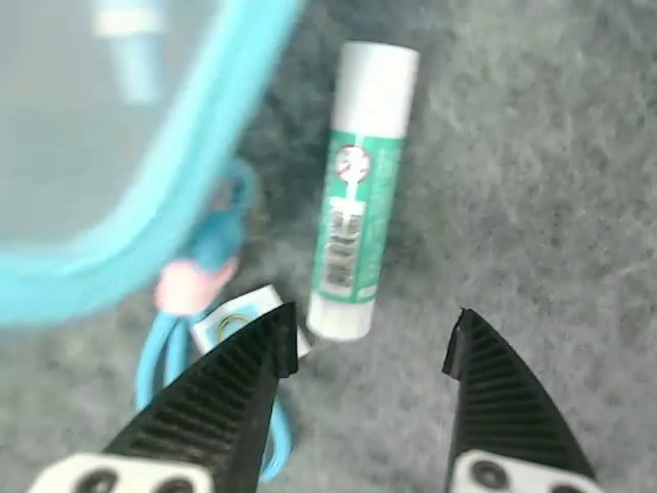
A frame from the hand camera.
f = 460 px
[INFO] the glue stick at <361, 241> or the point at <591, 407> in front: The glue stick at <361, 241>.
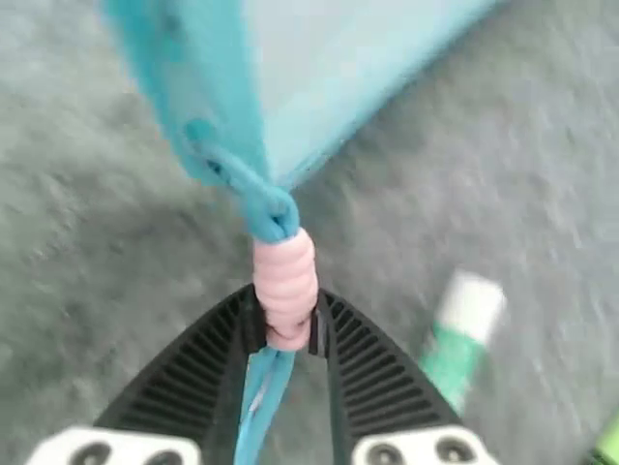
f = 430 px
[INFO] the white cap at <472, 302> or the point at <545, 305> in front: The white cap at <472, 302>.
